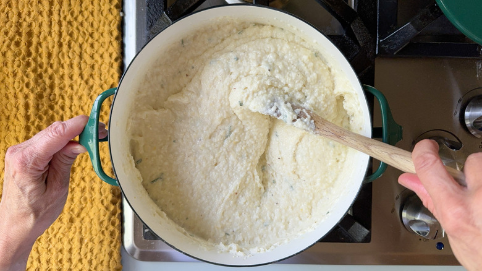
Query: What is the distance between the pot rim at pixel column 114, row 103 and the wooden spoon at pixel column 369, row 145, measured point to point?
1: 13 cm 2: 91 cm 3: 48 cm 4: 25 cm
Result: 4
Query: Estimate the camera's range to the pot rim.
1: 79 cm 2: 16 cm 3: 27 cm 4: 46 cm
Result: 4
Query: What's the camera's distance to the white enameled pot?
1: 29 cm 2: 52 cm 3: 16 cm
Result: 2
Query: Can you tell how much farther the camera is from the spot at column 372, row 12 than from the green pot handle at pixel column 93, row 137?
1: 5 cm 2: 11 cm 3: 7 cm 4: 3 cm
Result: 3
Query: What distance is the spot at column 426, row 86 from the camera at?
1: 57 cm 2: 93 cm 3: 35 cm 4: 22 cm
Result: 1
